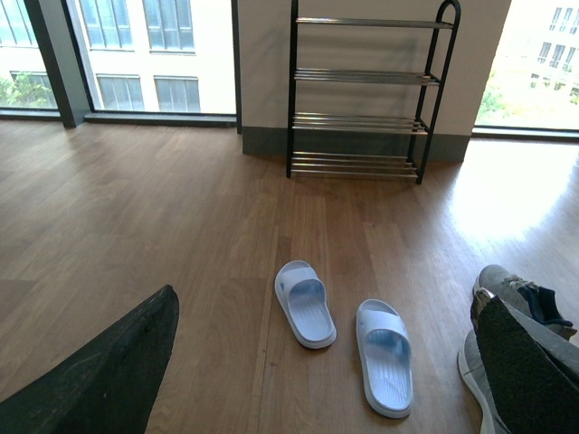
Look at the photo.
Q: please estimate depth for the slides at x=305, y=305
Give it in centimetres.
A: 76.1cm
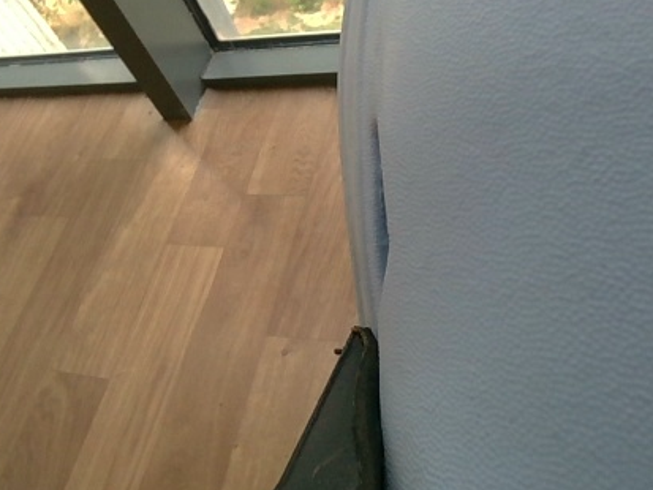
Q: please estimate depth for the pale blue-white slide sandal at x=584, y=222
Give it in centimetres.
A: 6.2cm
